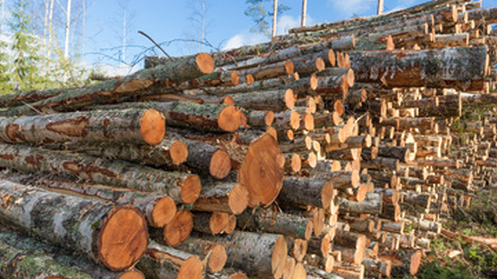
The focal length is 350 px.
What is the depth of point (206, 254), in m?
2.678
